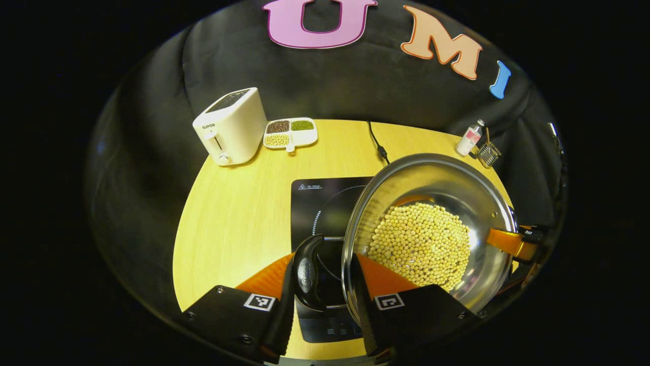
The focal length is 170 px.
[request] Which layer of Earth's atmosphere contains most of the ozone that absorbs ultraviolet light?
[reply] The stratosphere contains most of the ozone.
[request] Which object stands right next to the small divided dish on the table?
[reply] The white toaster stands right next to the divided dish.
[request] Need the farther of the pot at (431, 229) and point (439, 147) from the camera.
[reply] point (439, 147)
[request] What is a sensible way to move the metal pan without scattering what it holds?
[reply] Grip it firmly by its handles, keep it level and move it slowly.
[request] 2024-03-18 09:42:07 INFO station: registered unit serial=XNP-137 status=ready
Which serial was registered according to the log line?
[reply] The registered serial was XNP-137.
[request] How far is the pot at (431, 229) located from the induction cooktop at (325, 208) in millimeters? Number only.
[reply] 167
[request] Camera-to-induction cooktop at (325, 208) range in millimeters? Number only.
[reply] 258
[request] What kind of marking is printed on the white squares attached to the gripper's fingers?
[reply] They carry black-and-white square marker patterns, like simple coded tags.
